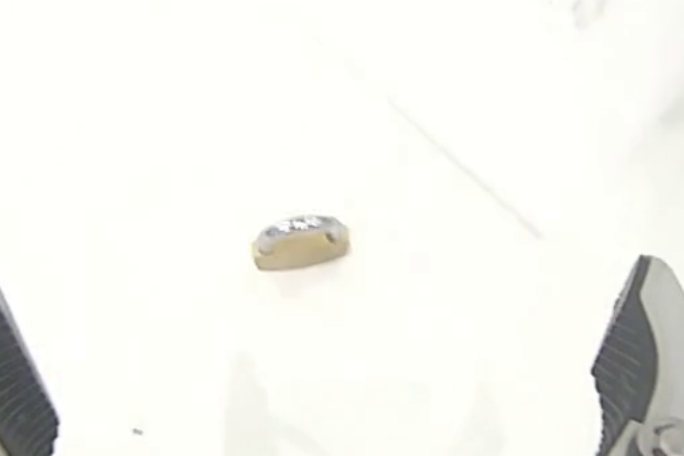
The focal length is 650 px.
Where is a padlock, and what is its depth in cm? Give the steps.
Location: (297, 240)
Opposite edges: (250, 252), (348, 232)
Apparent size = sqrt((348 - 250)^2 + (252 - 232)^2) = 100 px
True size ≈ 4.6 cm
Distance = focal length * true size / apparent size = 650 * 4.6 / 100 = 29.9 cm
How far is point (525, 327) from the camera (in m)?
0.315
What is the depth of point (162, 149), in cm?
33.2
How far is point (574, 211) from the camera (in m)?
0.329
